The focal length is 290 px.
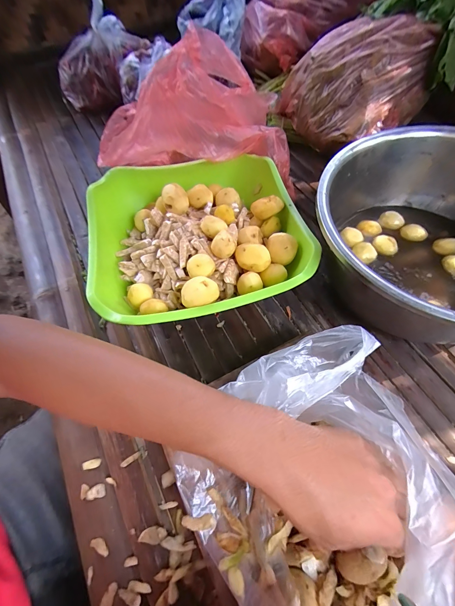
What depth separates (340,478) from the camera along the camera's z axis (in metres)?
0.186

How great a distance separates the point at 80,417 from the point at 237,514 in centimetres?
16.1

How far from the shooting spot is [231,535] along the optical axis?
0.776 ft

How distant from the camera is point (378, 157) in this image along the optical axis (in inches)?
17.08

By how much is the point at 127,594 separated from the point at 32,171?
72.6 centimetres

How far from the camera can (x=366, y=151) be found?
422mm

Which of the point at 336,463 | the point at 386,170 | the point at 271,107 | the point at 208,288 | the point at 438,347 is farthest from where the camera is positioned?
the point at 271,107

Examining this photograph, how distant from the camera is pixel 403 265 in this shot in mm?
439

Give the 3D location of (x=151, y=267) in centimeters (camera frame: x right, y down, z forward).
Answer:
(-10.3, -4.7, 38.8)

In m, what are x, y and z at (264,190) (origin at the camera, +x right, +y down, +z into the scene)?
(0.059, -0.180, 0.480)

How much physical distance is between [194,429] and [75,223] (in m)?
0.489

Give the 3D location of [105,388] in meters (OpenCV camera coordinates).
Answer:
(-0.089, 0.063, 0.204)

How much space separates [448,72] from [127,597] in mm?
835

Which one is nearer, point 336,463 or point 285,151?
point 336,463

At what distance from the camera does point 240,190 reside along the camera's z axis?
1.591 feet

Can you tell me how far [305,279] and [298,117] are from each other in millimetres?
423

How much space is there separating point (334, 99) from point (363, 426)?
1.740ft

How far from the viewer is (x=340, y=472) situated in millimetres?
188

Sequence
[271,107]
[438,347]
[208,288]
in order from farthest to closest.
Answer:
[271,107]
[438,347]
[208,288]

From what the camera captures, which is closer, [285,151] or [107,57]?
[285,151]

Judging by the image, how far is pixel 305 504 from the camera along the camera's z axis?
0.177 meters

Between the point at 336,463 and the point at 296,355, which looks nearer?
the point at 336,463

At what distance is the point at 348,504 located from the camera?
182 mm
